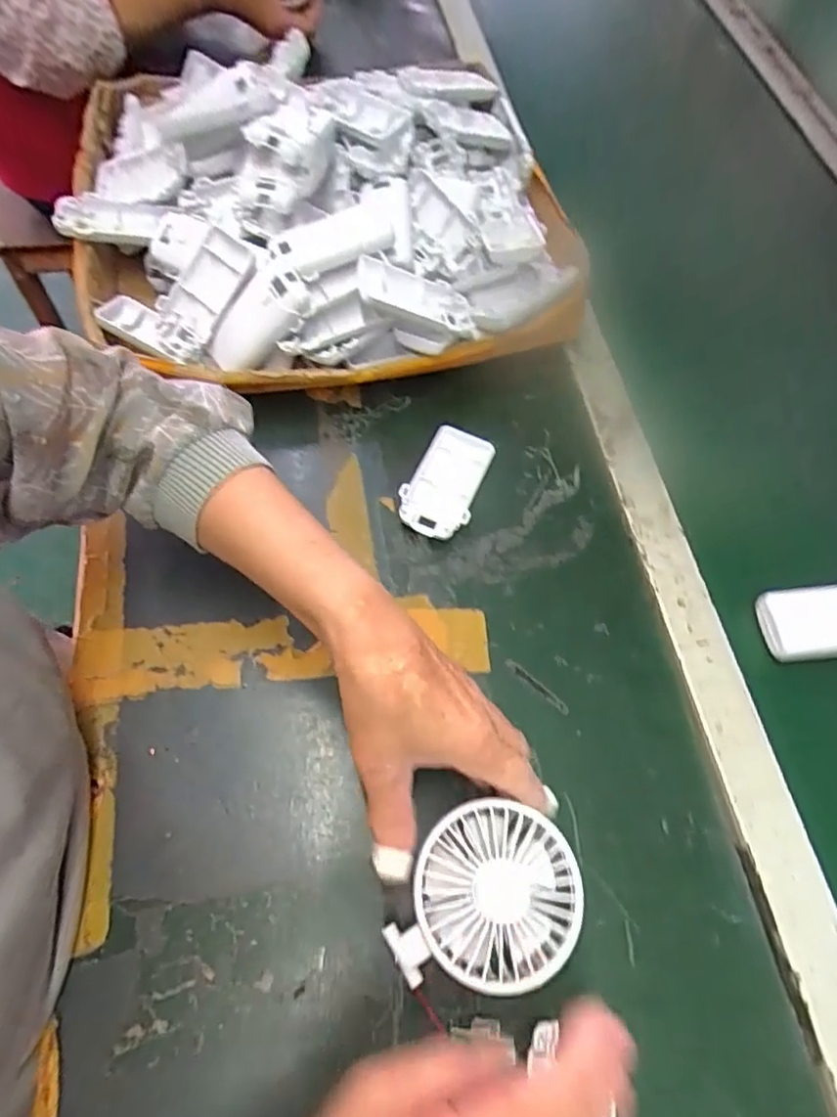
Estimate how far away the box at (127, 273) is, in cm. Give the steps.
Opposite edges: (73, 186), (588, 301)
Physical size: about 45.7 cm
Size in pixels = sqrt((588 - 73)^2 + (301 - 186)^2) = 528 px
Focal length: about 610 px
Depth = focal length * physical size / size in pixels = 610 * 45.7 / 528 = 52.8 cm
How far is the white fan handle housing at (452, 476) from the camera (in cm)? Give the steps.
Opposite edges: (462, 430), (420, 535)
Physical size: about 8.7 cm
Size in pixels = sqrt((462 - 420)^2 + (535 - 430)^2) = 113 px
Depth = focal length * physical size / size in pixels = 610 * 8.7 / 113 = 47.0 cm
